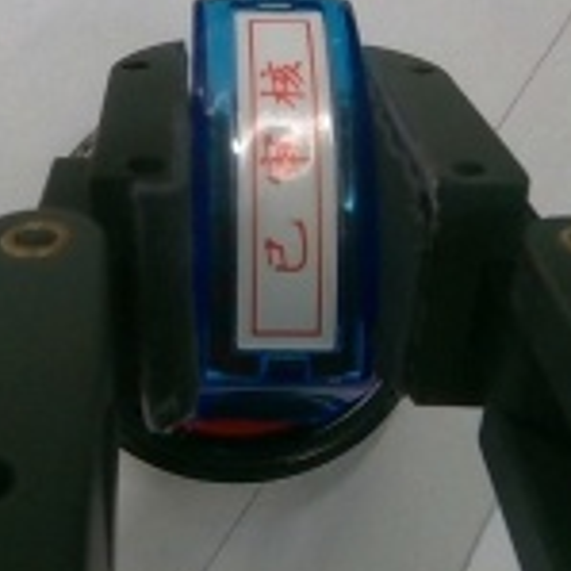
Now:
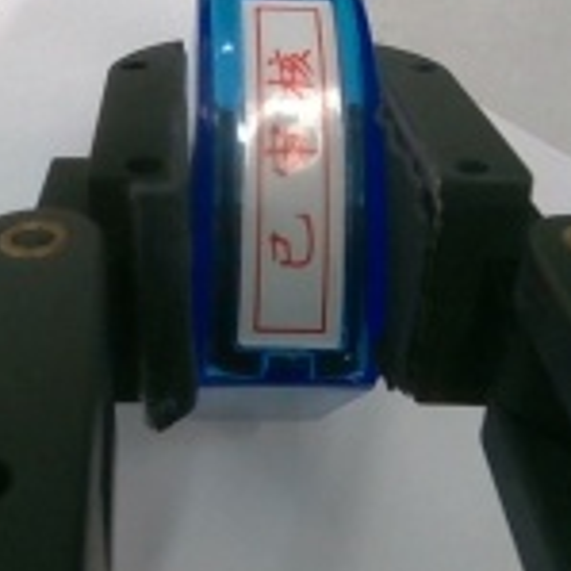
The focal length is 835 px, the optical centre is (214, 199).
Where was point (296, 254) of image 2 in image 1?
moved
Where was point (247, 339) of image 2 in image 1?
moved
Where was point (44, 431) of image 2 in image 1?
on the gripper
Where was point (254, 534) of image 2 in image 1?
out of view
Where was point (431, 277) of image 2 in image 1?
on the gripper
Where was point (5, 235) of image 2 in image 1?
on the gripper
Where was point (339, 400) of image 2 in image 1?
moved
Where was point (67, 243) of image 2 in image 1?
on the gripper
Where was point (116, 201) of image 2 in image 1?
on the gripper
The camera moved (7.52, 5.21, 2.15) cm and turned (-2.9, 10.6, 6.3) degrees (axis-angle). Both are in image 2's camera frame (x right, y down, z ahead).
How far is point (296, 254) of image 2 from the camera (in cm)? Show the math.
Same point in image 1: it moved, so can't triangulate
Estimated depth: about 9.7 cm
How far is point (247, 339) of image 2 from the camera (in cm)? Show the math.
Same point in image 1: it moved, so can't triangulate
Estimated depth: about 9.8 cm
